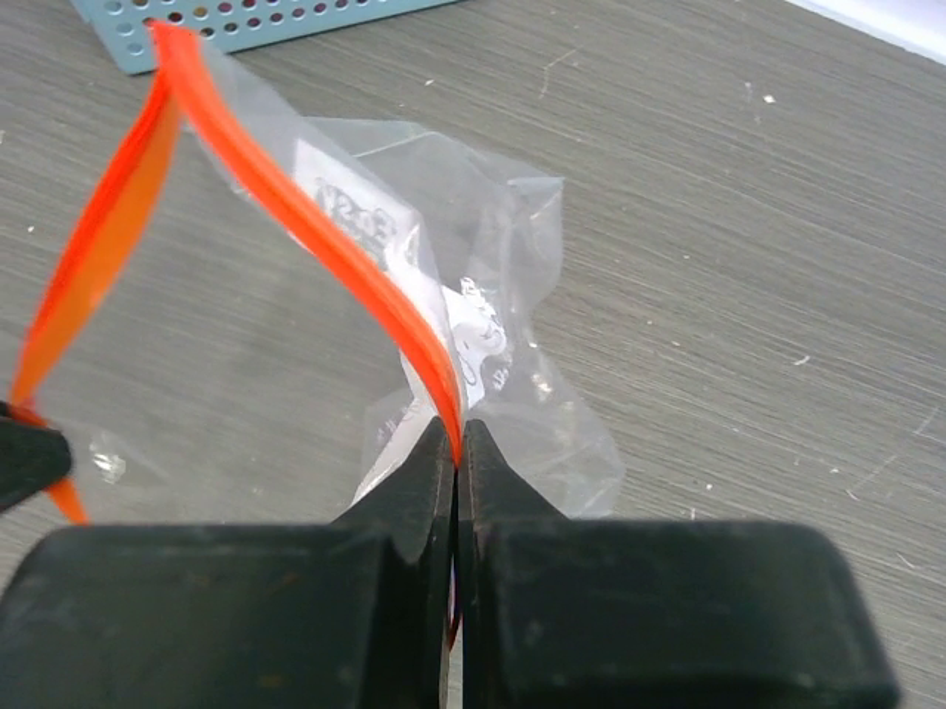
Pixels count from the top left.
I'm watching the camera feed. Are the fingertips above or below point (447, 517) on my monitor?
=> In the picture, the fingertips are above point (447, 517).
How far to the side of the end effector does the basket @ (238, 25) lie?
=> My estimate is 14.2 cm to the left.
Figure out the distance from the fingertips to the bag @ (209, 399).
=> Around 22.6 cm, I'd say.
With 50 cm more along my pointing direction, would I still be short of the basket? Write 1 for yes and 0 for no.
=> 0
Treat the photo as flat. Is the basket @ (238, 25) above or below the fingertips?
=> In the photo, the basket @ (238, 25) is above the fingertips.
